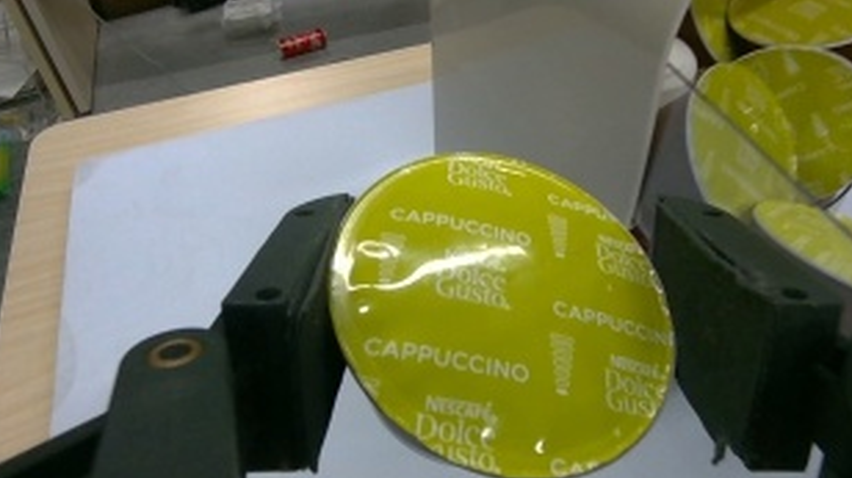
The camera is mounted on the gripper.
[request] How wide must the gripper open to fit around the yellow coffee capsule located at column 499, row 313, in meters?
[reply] ~0.050 m
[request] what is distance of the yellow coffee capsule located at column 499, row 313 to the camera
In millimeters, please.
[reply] ~84 mm
